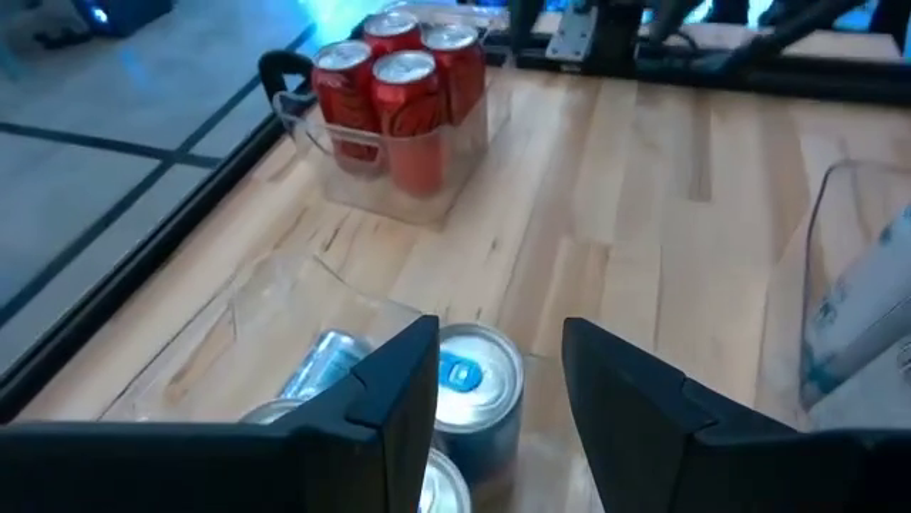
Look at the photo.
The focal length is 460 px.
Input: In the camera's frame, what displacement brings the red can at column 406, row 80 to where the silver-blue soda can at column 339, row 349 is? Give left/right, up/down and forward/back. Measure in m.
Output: left: 0.03 m, down: 0.21 m, back: 0.08 m
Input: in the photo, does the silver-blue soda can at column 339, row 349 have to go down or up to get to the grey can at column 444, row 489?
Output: down
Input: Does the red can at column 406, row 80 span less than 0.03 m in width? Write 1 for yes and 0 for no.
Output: 0
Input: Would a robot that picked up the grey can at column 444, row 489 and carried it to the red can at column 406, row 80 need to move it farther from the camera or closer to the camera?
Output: farther
